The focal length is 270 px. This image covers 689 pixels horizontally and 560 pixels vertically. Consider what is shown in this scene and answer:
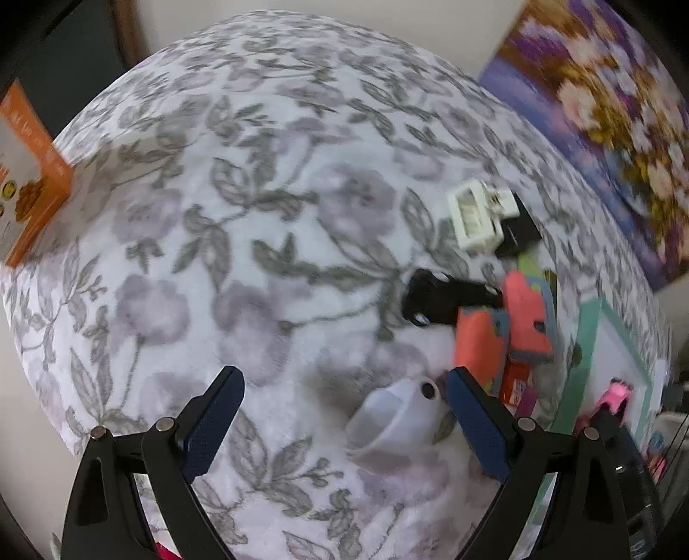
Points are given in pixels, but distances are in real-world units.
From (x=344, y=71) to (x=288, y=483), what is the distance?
39.9 centimetres

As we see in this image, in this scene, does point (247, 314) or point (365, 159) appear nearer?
point (247, 314)

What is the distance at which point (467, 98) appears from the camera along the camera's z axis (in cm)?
25.8

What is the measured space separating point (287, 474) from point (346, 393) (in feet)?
0.218

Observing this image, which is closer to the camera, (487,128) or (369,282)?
(369,282)

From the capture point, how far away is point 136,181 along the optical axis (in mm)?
164

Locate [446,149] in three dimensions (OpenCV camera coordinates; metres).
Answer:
(0.102, -0.144, 0.218)

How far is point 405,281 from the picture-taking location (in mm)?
177

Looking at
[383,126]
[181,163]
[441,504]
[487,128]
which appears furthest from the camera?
[487,128]

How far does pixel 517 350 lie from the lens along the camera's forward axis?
14.4 centimetres

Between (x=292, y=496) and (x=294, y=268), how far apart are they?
150mm

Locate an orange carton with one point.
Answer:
[39, 203]

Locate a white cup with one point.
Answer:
(396,422)

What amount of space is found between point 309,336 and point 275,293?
34 millimetres

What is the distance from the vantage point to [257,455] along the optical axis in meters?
0.136

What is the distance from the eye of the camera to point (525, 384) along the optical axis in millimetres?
154

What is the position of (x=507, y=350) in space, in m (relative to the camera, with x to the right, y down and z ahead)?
(0.109, 0.037, 0.150)

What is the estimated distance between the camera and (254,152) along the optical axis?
18.4cm

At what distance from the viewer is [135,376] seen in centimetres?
13.2
